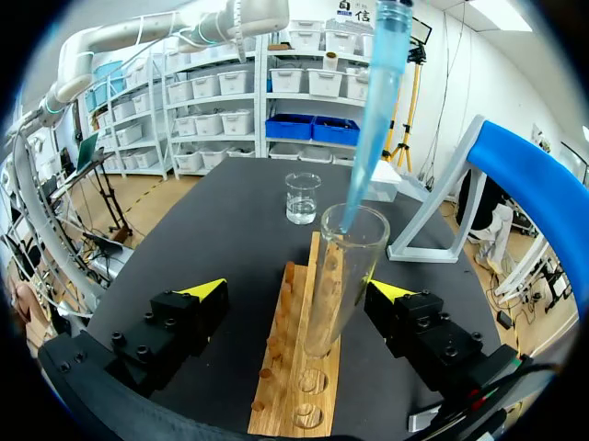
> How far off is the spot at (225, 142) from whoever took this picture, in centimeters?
Around 210.2 centimeters.
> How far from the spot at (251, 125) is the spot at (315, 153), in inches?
Around 28.5 inches.
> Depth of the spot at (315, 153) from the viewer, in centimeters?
Around 195.9 centimeters.
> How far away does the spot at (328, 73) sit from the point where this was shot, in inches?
Around 48.1 inches.
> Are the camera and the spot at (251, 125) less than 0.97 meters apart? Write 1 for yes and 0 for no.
0
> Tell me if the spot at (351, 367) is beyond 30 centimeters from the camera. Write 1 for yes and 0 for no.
0
